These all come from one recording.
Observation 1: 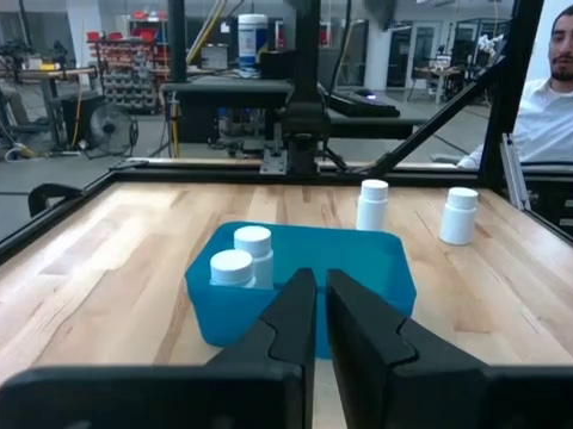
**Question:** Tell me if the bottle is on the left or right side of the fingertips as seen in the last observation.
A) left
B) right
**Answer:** B

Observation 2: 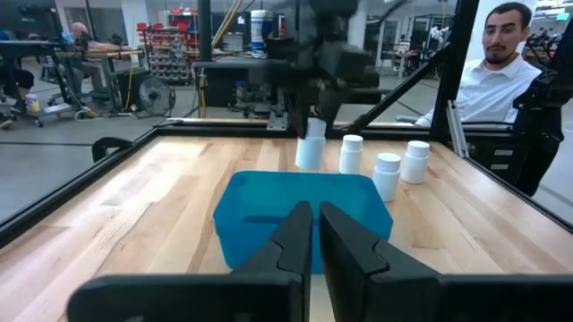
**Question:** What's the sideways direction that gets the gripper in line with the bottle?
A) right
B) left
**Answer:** A

